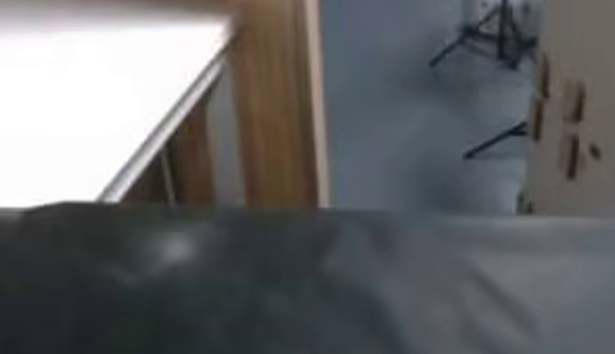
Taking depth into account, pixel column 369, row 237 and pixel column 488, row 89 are 106.2 in apart.
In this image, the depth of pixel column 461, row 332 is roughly 13.4 in.
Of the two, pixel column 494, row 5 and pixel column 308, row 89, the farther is pixel column 494, row 5.
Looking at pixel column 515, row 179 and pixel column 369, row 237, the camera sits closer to pixel column 369, row 237.
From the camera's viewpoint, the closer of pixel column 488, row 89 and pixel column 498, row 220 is pixel column 498, row 220.
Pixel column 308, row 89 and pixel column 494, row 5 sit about 116.4 in from each other.
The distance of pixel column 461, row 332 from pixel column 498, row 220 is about 4.4 in.
